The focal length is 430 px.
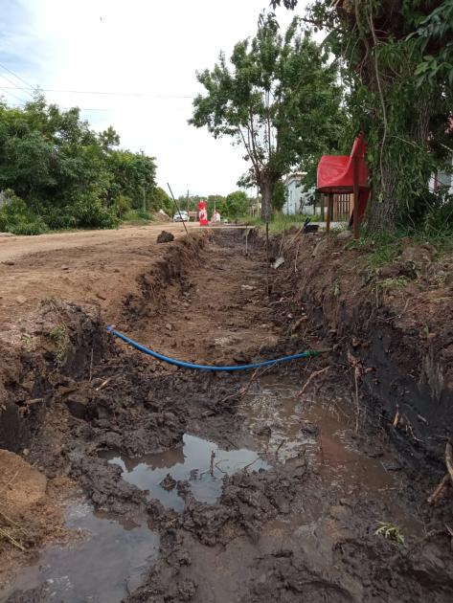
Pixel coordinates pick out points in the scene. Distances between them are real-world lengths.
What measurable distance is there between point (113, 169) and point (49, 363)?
29.2 metres

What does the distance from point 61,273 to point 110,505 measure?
4169 millimetres

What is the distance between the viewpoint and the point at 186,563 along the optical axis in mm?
2412

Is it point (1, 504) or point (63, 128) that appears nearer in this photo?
point (1, 504)

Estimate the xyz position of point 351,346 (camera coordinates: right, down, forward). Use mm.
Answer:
(1370, 501, 4684)

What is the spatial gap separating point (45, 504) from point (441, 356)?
9.46ft

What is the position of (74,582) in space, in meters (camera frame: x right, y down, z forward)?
(-0.82, 1.52, 2.30)

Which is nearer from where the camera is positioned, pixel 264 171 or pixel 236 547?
pixel 236 547

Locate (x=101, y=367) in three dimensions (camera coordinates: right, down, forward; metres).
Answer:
(-1.43, 0.75, 4.87)

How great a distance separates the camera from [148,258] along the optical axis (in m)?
8.50

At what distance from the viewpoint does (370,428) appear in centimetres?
390

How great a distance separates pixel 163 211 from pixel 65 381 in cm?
4368

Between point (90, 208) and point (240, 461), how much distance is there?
1830 centimetres

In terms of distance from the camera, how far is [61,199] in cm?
1936

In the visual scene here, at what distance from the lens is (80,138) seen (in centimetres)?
2197

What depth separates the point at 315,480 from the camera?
319cm

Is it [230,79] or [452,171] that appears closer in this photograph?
[452,171]

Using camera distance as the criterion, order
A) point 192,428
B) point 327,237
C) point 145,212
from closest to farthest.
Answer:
point 192,428 → point 327,237 → point 145,212

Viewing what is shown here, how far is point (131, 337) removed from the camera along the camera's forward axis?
577cm

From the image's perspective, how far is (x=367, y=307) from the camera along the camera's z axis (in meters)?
4.40

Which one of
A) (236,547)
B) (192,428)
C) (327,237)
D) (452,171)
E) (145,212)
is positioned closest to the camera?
(236,547)

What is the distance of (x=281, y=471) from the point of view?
3.28 m

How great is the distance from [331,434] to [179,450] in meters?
1.40
